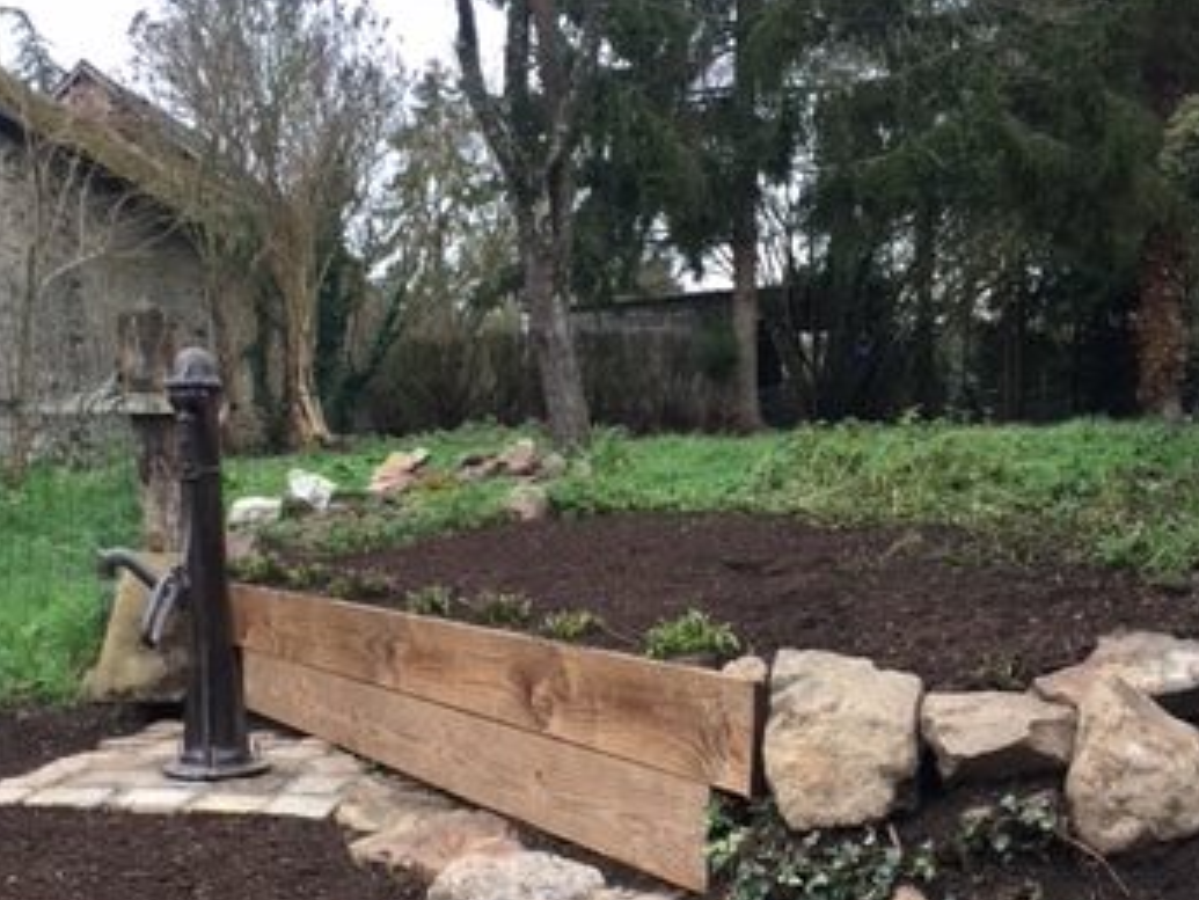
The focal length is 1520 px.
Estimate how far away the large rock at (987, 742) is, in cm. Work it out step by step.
Endpoints: (919, 732), (1074, 732)
Real size ≈ 22.4 cm
Apparent size = 1074 − 919 = 155 px
Distance = focal length × real size / apparent size = 1520 × 22.4 / 155 = 219.7 cm
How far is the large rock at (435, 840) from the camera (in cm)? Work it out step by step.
Endpoints: (349, 850), (520, 845)
Real size ≈ 35.2 cm
Apparent size = √((520 − 349)² + (850 − 845)²) = 171 px
Distance = focal length × real size / apparent size = 1520 × 35.2 / 171 = 312.9 cm
